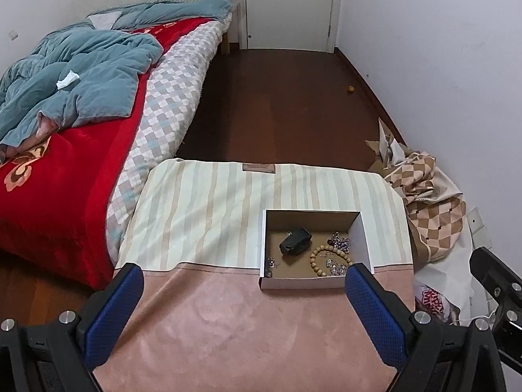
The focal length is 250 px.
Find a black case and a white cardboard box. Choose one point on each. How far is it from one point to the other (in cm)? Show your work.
Black case: at (295, 240), depth ≈ 39.1 cm
White cardboard box: at (360, 238), depth ≈ 38.7 cm
Gap across the image ≈ 11.8 cm
Depth gap = 39.1 − 38.7 = 0.4 cm
Distance = √(gap across the image² + depth gap²) = √(11.8² + 0.4²) = 11.8 cm
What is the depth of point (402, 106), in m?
1.128
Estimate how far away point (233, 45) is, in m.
2.067
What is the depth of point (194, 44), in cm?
103.4
